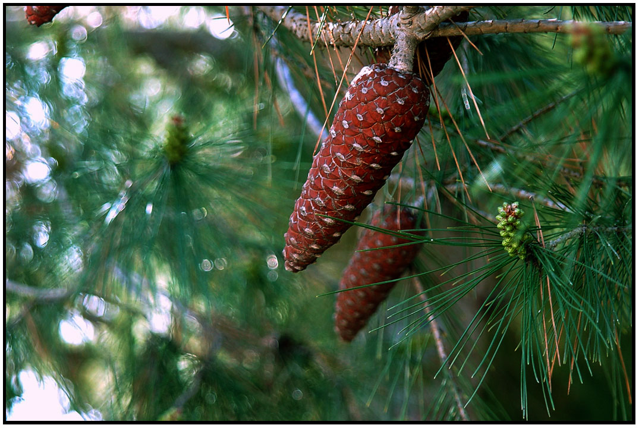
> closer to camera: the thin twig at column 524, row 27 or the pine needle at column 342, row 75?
the thin twig
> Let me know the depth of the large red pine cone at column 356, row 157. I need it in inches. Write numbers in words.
eleven inches
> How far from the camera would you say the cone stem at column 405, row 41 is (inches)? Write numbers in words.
eleven inches
